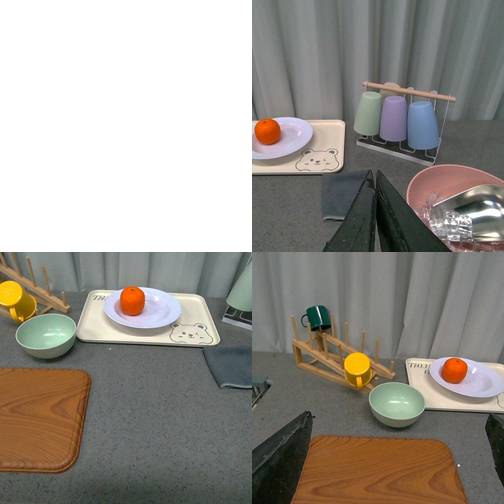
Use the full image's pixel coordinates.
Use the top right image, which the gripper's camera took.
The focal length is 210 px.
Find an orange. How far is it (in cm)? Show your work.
Position in the image: (268, 132)
Endpoints: (268, 118), (268, 145)
Size in the image = 145 − 118 = 27 px
Physical size ≈ 8.2 cm
Depth = focal length × physical size / size in the image = 210 × 8.2 / 27 = 63.8 cm
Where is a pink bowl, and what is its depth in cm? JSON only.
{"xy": [446, 183], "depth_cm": 41.6}
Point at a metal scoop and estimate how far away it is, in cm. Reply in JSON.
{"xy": [477, 210], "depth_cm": 34.4}
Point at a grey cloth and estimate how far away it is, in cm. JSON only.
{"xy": [338, 194], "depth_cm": 46.6}
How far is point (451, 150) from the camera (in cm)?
62.4
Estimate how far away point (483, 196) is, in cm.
35.0
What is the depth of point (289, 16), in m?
0.608
